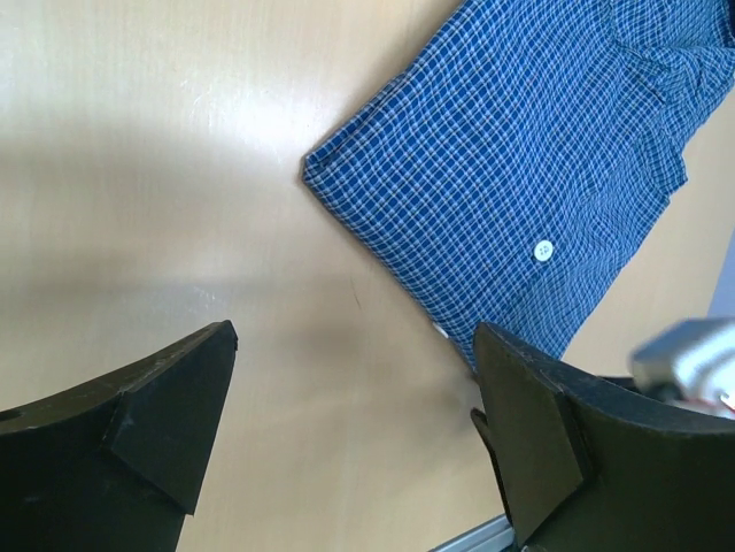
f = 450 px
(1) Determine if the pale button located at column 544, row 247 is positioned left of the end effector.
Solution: no
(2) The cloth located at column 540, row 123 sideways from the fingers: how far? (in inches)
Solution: right by 4.2 in
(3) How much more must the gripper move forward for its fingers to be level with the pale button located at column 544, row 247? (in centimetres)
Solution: 11.3 cm
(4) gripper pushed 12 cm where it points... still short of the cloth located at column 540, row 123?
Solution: yes
